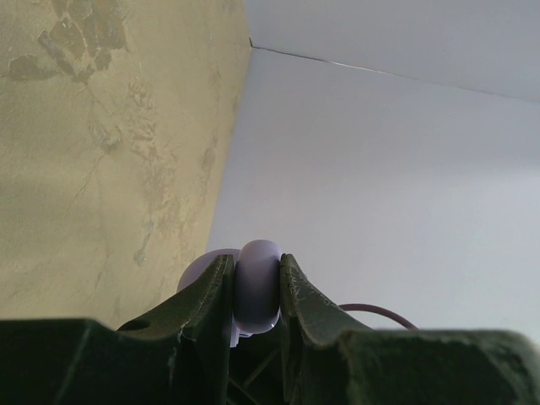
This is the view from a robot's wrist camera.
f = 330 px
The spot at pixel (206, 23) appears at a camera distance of 437 millimetres.
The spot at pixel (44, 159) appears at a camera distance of 205 millimetres.
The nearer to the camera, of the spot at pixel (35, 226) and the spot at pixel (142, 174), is the spot at pixel (35, 226).
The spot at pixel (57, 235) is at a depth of 233 millimetres.
